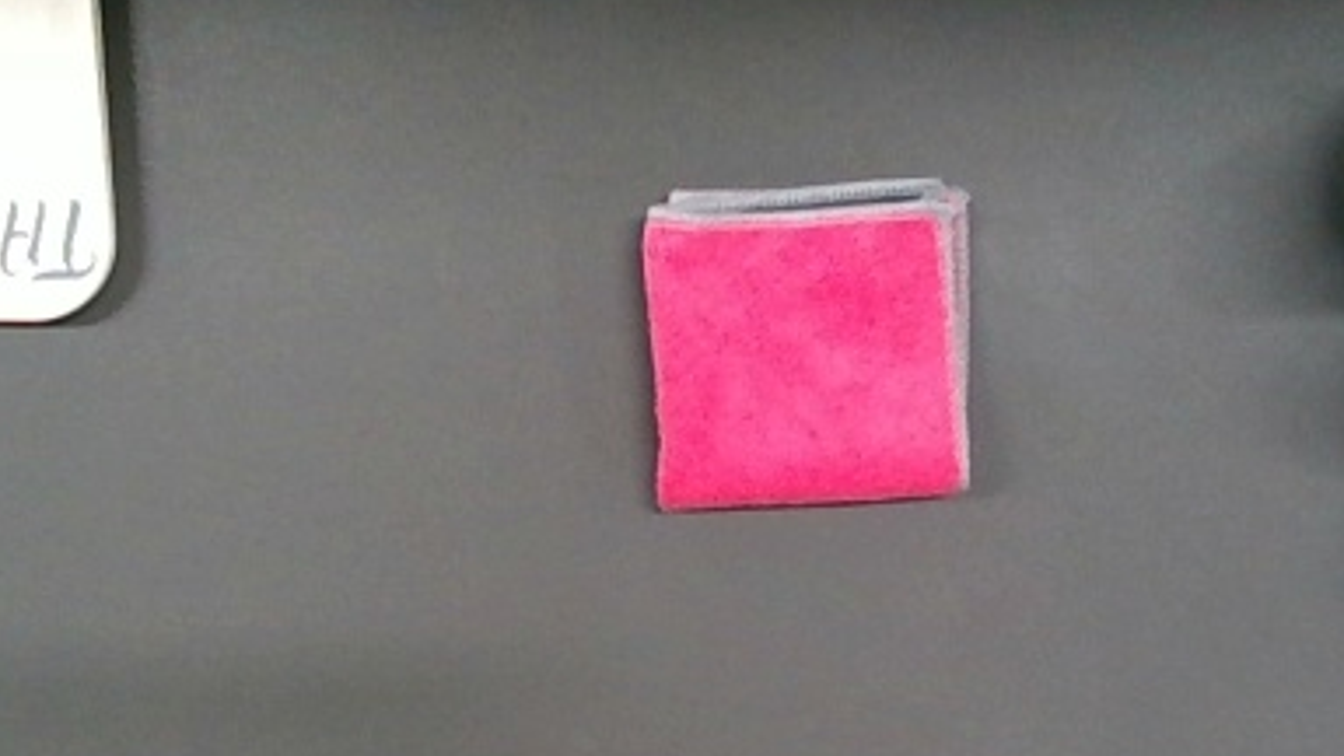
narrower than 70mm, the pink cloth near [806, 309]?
no
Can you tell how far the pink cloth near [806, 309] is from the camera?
52cm
